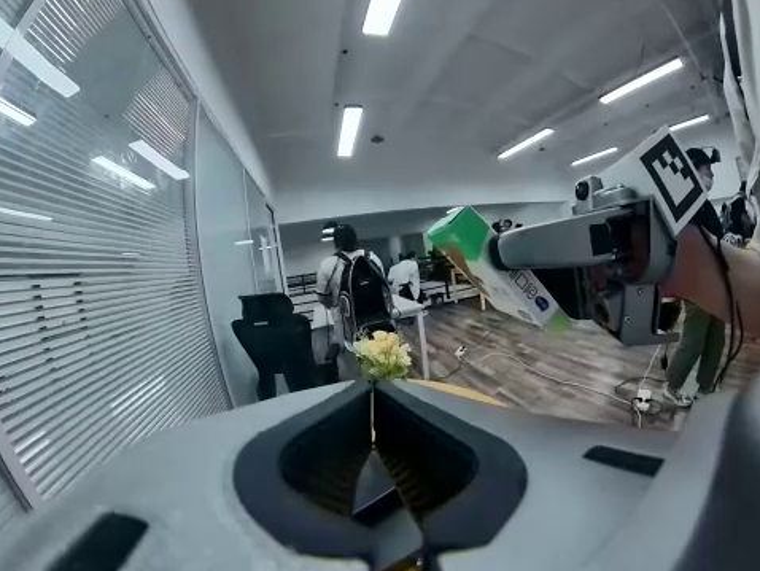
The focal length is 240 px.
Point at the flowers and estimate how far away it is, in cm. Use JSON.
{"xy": [383, 357], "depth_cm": 51.8}
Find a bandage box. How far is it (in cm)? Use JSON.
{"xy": [484, 268], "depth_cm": 15.5}
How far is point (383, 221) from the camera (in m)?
5.265
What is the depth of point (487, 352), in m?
2.483
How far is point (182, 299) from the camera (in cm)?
93.8
